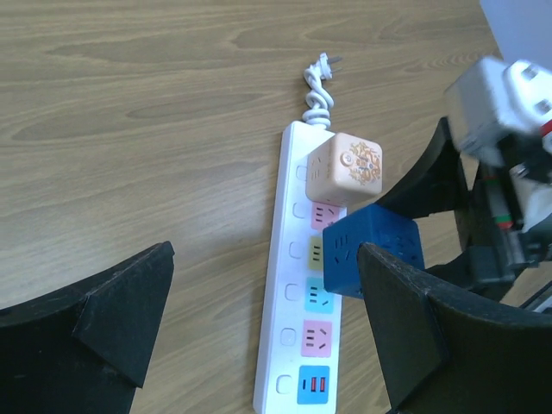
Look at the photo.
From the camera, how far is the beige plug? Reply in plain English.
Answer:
Its depth is about 31.3cm.
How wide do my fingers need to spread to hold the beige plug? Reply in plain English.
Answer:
roughly 7.5cm
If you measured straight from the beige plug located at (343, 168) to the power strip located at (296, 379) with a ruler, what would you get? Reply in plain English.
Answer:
Estimated: 20.2cm.
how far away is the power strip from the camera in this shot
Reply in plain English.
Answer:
I'd estimate 31.4cm.
